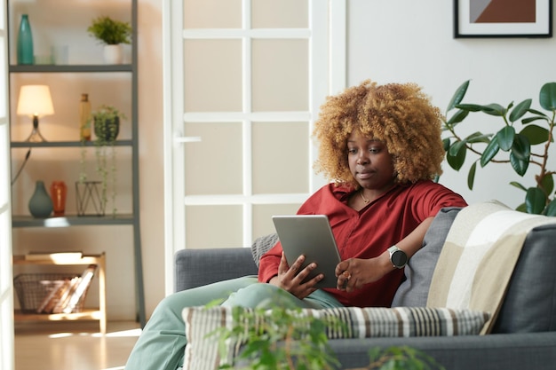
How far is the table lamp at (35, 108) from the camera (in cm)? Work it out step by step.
Edges: (34, 85), (34, 141)
Physical size ~ 31.5 cm
Apparent size = 141 - 85 = 56 px
Focal length ~ 840 px
Depth = focal length * physical size / apparent size = 840 * 31.5 / 56 = 472.5 cm
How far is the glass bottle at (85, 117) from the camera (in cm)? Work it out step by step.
Edges: (84, 93), (85, 140)
Physical size ~ 27.0 cm
Apparent size = sqrt((85 - 84)**2 + (140 - 93)**2) = 47 px
Depth = focal length * physical size / apparent size = 840 * 27.0 / 47 = 482.6 cm
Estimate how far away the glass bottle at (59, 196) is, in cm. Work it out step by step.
Edges: (58, 180), (58, 216)
Physical size ~ 20.5 cm
Apparent size = 216 - 180 = 36 px
Depth = focal length * physical size / apparent size = 840 * 20.5 / 36 = 478.3 cm
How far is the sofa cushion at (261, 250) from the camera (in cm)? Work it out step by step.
Edges: (275, 232), (253, 260)
Physical size ~ 12.0 cm
Apparent size = sqrt((275 - 253)**2 + (260 - 232)**2) = 36 px
Depth = focal length * physical size / apparent size = 840 * 12.0 / 36 = 280.0 cm
